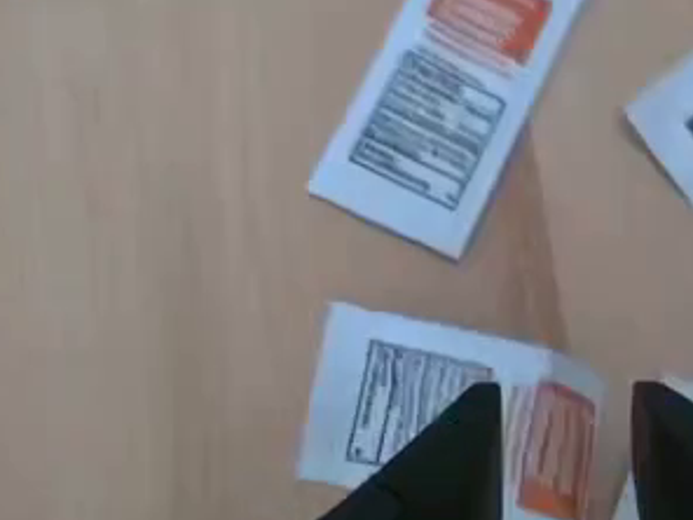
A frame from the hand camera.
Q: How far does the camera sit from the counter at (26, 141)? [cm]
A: 15.1 cm
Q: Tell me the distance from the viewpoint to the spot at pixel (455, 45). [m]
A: 0.149 m
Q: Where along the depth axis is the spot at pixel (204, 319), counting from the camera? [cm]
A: 14.3 cm
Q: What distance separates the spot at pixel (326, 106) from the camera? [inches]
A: 5.9 in
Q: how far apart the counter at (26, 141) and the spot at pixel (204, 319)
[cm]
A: 4.6 cm
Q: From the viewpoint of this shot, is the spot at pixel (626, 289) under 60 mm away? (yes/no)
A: No
